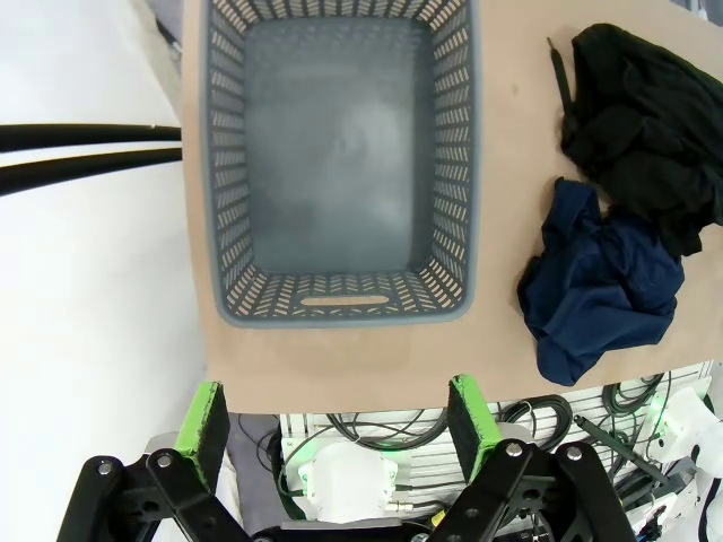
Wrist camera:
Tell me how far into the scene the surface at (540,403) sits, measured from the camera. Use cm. About 71.0 centimeters.
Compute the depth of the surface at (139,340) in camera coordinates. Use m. Looks like 0.739 meters.
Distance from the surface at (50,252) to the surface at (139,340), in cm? Straight line: 28.8 centimeters.
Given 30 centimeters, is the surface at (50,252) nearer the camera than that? no
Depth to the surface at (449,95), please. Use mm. About 359 millimeters.
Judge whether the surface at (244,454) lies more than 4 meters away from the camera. no
